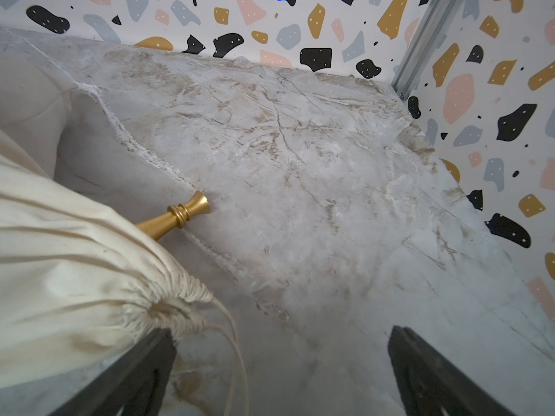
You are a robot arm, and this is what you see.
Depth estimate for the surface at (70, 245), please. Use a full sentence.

The surface at (70, 245) has a depth from the camera of 10cm.

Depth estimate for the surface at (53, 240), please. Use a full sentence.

The surface at (53, 240) has a depth from the camera of 10cm.

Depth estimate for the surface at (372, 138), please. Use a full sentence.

The surface at (372, 138) has a depth from the camera of 30cm.

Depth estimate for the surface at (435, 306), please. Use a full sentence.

The surface at (435, 306) has a depth from the camera of 18cm.

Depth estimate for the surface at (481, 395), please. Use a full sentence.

The surface at (481, 395) has a depth from the camera of 6cm.

